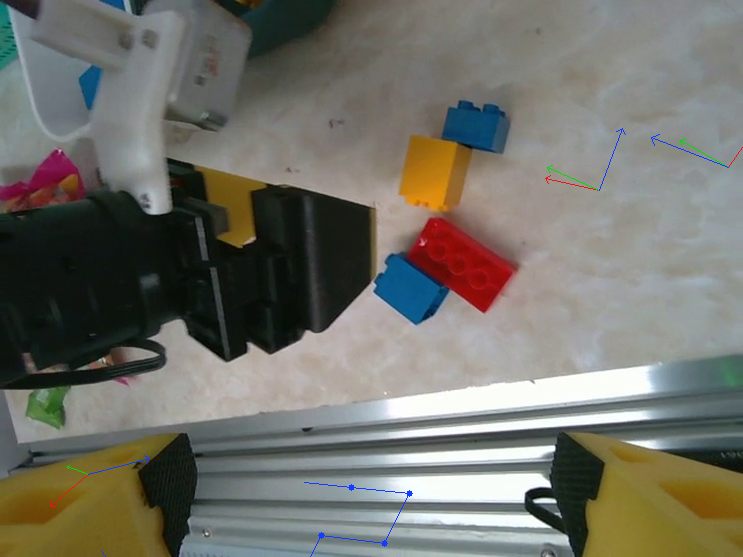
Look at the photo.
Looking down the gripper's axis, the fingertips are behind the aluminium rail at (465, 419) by 185 mm.
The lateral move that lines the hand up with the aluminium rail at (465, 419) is 67 mm right.
